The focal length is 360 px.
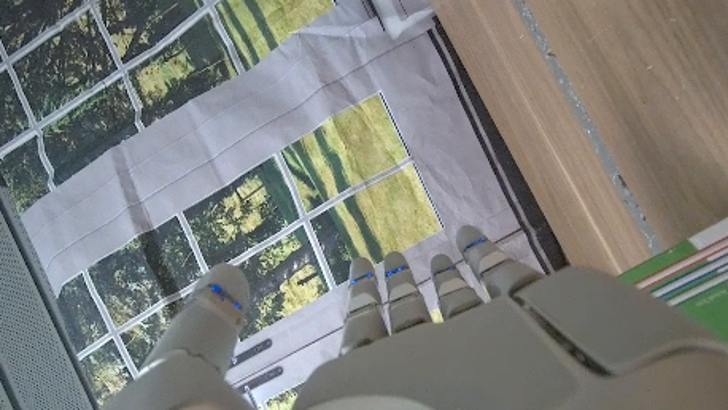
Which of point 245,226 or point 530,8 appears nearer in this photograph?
point 530,8

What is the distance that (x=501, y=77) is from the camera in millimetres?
429

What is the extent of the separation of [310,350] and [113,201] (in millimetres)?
421

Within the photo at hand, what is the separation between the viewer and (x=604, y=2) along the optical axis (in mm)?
205

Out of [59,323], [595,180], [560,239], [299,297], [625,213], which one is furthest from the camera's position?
[59,323]

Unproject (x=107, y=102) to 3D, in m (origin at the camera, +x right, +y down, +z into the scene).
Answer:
(-0.452, -0.163, 0.708)

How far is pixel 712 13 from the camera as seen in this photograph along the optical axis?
0.14m

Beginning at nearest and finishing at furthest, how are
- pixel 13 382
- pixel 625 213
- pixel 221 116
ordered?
pixel 625 213 → pixel 221 116 → pixel 13 382

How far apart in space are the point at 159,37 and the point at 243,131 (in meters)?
0.23

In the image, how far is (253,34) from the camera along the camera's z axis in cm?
65.5

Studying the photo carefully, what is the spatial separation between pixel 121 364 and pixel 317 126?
1.657ft

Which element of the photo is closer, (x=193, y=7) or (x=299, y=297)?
(x=299, y=297)

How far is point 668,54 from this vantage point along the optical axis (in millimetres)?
175

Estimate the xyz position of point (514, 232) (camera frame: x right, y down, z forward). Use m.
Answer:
(0.235, 0.040, 0.530)

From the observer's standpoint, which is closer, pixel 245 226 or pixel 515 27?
pixel 515 27

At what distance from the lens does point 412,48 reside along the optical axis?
0.59 metres

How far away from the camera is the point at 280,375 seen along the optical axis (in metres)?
0.57

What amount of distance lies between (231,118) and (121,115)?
0.21 m

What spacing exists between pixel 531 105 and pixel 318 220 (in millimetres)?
345

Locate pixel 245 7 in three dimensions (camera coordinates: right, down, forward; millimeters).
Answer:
(-195, -303, 662)

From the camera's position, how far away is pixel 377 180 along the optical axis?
572 millimetres

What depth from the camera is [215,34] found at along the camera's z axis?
674 mm

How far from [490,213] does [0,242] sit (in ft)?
5.35
